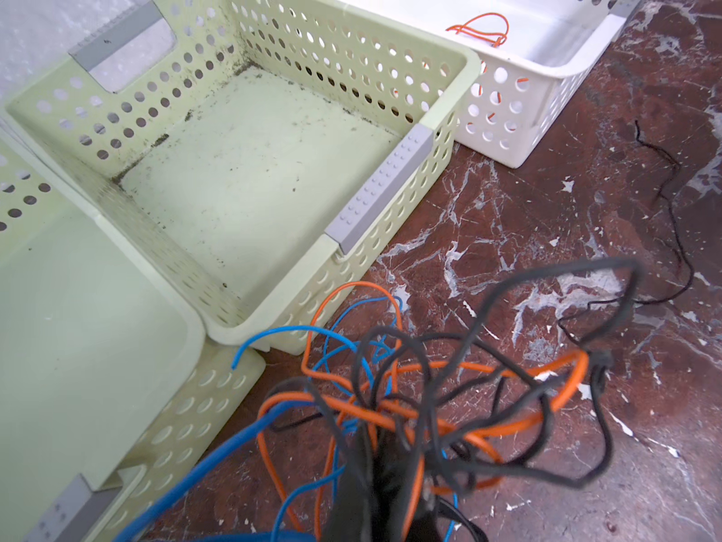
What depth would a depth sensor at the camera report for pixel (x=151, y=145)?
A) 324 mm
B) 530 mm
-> A) 324 mm
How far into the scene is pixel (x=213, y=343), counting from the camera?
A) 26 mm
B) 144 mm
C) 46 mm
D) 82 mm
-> B) 144 mm
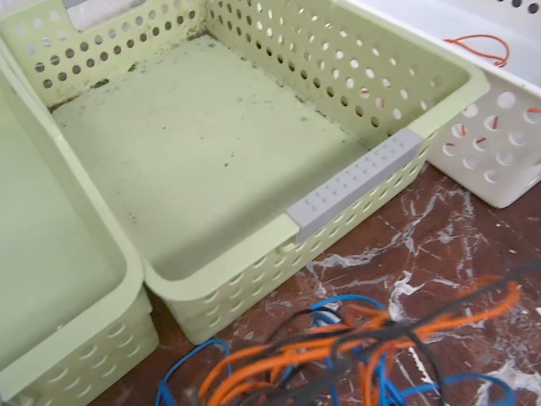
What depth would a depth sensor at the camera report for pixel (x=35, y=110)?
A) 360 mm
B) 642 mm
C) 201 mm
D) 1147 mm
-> C) 201 mm
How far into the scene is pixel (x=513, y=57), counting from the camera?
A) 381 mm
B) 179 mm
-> A) 381 mm
